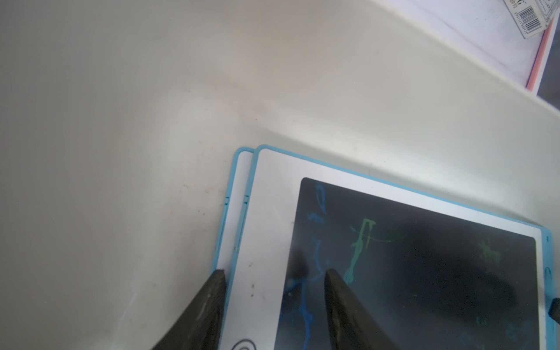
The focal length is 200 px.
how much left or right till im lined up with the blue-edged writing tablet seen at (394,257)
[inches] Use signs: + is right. 2.8
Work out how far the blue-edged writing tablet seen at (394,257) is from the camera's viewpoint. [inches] 4.8
